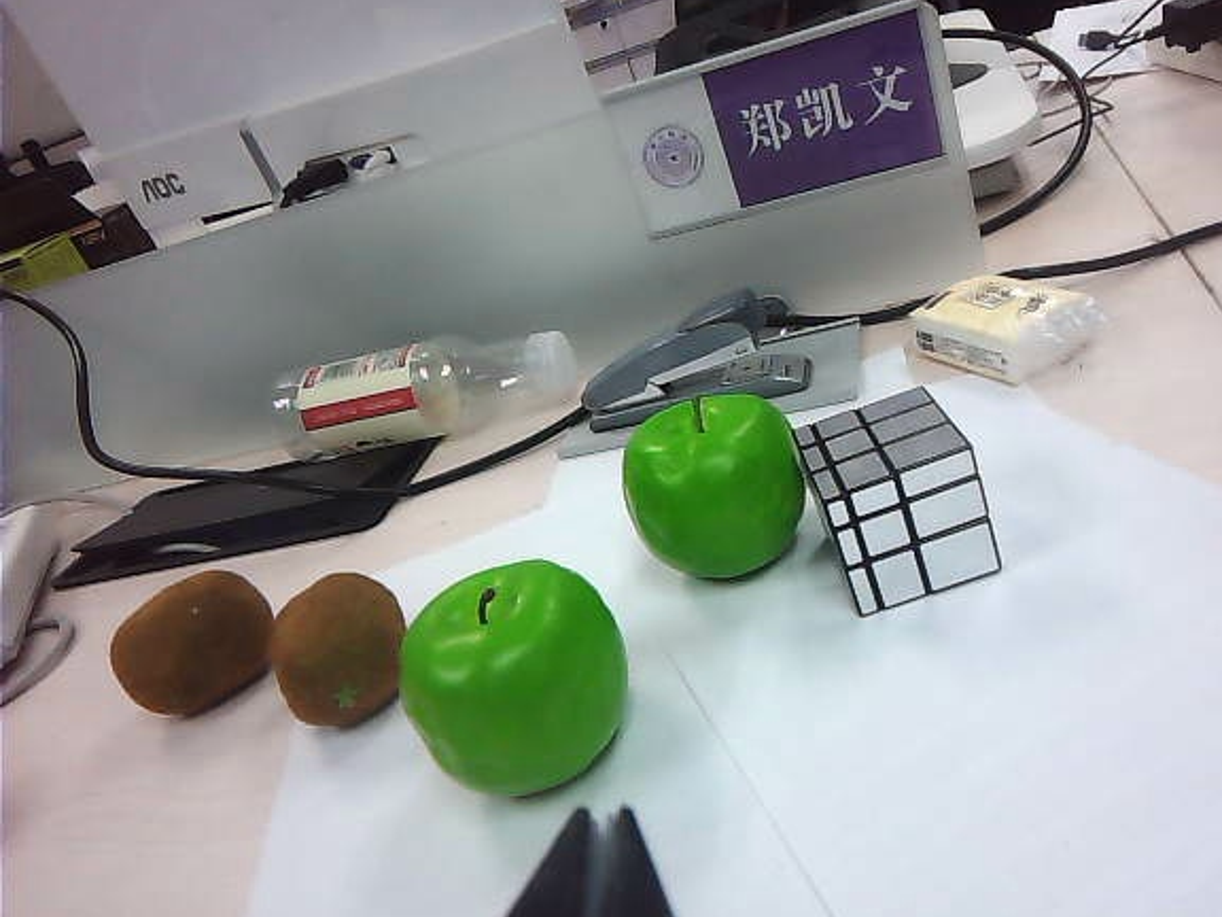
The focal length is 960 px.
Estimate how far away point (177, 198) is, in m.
0.903
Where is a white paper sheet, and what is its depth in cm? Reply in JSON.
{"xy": [1087, 752], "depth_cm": 29.5}
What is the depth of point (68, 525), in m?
0.752
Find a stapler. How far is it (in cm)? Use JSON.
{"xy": [709, 353], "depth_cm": 54.8}
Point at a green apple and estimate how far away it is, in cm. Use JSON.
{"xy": [516, 656], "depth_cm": 31.9}
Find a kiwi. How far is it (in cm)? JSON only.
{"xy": [336, 635], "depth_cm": 40.9}
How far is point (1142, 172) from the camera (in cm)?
65.2
